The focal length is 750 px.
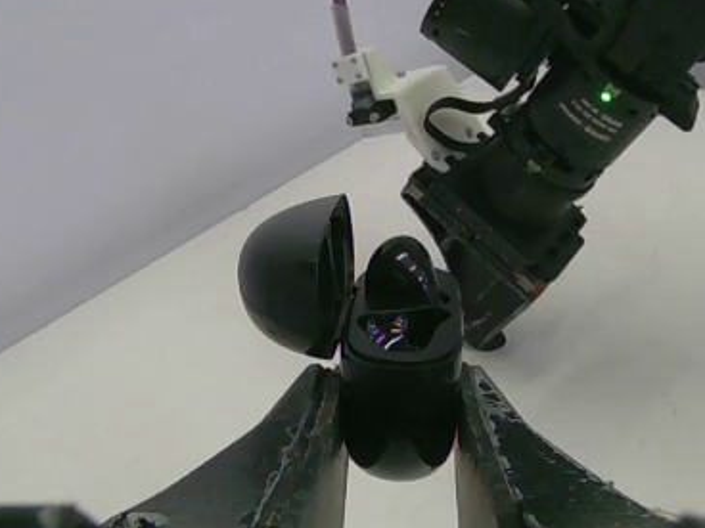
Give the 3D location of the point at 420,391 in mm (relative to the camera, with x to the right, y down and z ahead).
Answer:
(11, 20, 118)

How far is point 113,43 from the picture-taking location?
24.27 inches

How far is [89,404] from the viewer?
20.64 inches

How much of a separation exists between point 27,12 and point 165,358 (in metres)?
0.272

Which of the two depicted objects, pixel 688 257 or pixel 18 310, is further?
pixel 18 310

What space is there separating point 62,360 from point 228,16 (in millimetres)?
329

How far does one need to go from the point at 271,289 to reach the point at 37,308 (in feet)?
1.857

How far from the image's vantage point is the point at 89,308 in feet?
2.050

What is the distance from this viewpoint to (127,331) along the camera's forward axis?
0.588m

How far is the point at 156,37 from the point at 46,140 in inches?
4.89

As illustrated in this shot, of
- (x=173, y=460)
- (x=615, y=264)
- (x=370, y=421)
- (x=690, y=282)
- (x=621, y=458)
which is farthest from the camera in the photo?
(x=615, y=264)

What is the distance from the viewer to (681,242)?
545mm

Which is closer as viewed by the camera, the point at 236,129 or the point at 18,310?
the point at 18,310

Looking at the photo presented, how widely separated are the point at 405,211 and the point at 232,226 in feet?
0.519

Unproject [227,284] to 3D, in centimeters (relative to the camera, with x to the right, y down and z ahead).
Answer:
(-10.0, 1.7, 61.5)

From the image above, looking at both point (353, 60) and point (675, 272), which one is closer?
point (353, 60)

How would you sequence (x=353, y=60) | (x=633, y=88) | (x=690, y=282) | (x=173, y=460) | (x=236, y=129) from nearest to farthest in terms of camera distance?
(x=633, y=88) < (x=353, y=60) < (x=173, y=460) < (x=690, y=282) < (x=236, y=129)

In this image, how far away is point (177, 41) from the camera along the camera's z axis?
65.3 centimetres

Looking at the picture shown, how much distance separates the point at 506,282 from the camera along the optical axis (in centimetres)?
42.1

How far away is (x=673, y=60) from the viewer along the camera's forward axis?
310 millimetres

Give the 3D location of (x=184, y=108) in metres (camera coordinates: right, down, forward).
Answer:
(-0.147, -0.137, 0.677)

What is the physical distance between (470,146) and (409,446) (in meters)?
0.317

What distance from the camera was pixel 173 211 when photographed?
0.699 meters
